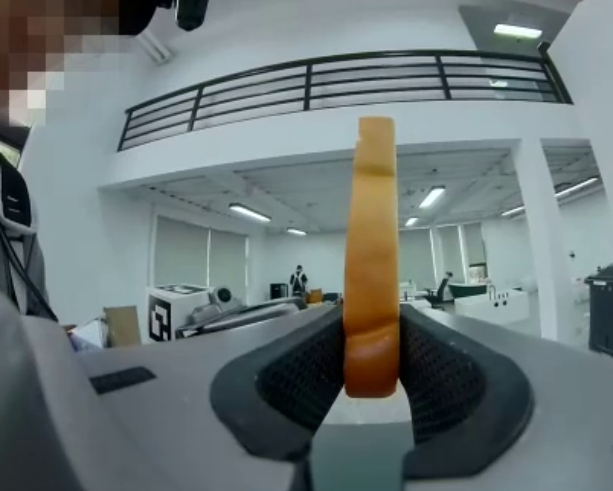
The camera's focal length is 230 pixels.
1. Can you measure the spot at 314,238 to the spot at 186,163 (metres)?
About 5.60 m
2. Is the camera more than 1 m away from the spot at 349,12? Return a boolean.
True
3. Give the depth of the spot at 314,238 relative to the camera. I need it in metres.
About 7.76 m
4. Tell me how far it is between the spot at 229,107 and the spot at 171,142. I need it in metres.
About 0.81 m
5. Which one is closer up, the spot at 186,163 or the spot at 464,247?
The spot at 186,163
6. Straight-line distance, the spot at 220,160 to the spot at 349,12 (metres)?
About 2.77 m
